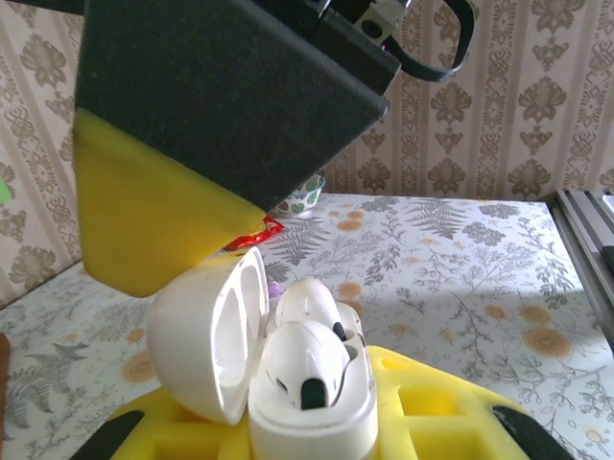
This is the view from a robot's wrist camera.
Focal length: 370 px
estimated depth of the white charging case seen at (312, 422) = 5 cm.
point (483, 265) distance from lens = 48 cm.
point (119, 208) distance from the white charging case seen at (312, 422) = 5 cm.
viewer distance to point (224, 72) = 6 cm.
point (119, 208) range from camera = 7 cm.
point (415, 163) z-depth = 72 cm.
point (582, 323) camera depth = 37 cm.
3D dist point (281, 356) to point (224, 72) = 5 cm.
